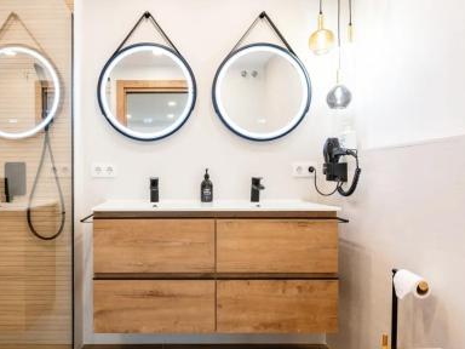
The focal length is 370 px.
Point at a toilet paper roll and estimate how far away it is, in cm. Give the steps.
Position in the image: (411, 285)
Edge pixels: (394, 278), (429, 292)
Size in the image = √((429 − 394)² + (292 − 278)²) = 38 px
Real size ≈ 13.7 cm
Depth = focal length × real size / size in the image = 370 × 13.7 / 38 = 133.4 cm
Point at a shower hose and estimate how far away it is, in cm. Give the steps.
Position in the image: (34, 189)
Edge pixels: (46, 239), (47, 126)
Size in the image = √((47 − 46)² + (239 − 126)²) = 113 px
Real size ≈ 52.4 cm
Depth = focal length × real size / size in the image = 370 × 52.4 / 113 = 171.6 cm
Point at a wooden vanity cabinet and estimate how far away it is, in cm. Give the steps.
Position in the image: (214, 273)
Edge pixels: (96, 273), (336, 273)
Size in the image = 336 − 96 = 240 px
Real size ≈ 108.7 cm
Depth = focal length × real size / size in the image = 370 × 108.7 / 240 = 167.6 cm
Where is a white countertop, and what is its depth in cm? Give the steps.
Position in the image: (213, 205)
Edge pixels: (95, 207), (339, 207)
Size in the image = 339 − 95 = 244 px
Real size ≈ 124.9 cm
Depth = focal length × real size / size in the image = 370 × 124.9 / 244 = 189.4 cm
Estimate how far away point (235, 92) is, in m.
2.07
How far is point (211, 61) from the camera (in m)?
2.07
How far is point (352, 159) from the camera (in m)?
1.80
